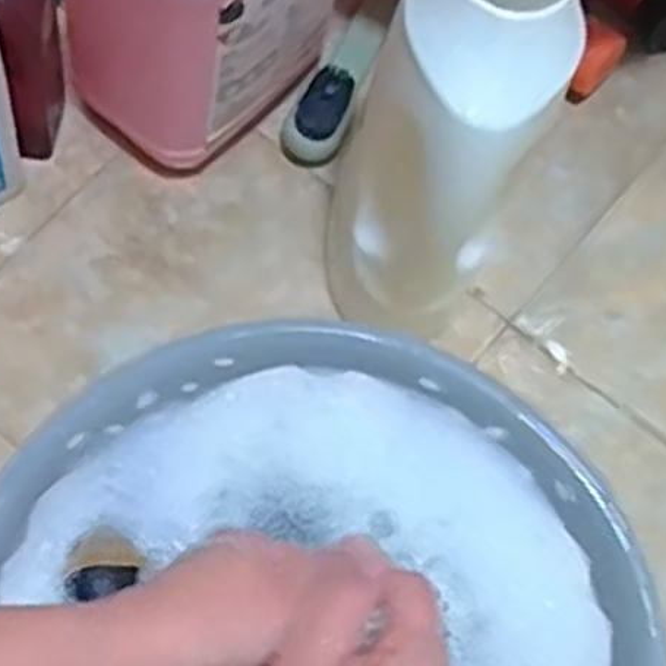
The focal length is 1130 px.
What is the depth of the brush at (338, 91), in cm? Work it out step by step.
Edges: (372, 0), (299, 165)
Actual size across the view ≈ 12.0 cm
Apparent size = √((372 - 299)² + (165 - 0)²) = 180 px
Distance = focal length · actual size / apparent size = 1130 · 12.0 / 180 = 75.3 cm
